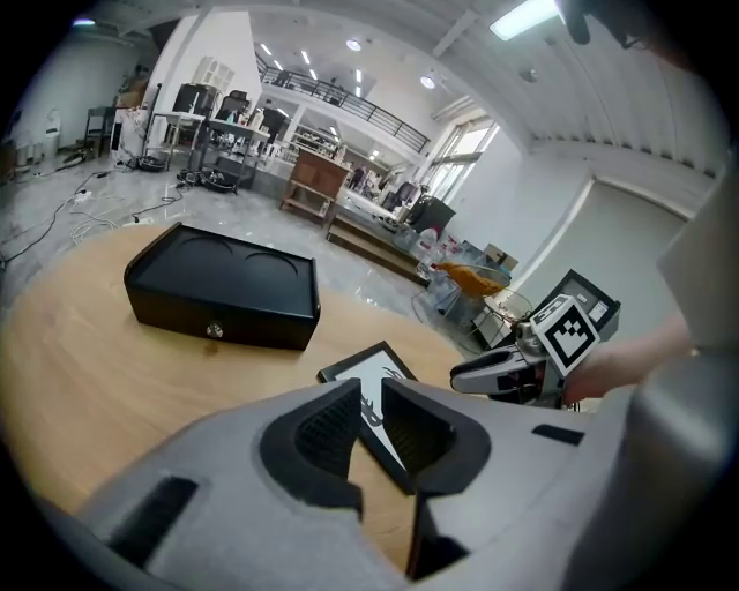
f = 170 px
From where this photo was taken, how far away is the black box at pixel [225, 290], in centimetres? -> Roughly 16.8 centimetres.
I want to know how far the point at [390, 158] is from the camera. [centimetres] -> Somewhere near 526.5 centimetres.
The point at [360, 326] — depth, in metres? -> I'd estimate 0.351 metres.
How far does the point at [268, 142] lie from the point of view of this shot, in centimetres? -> Approximately 199.0 centimetres.
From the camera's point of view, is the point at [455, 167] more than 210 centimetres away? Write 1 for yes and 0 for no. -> 1
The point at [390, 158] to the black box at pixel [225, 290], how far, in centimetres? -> Approximately 705.8 centimetres.
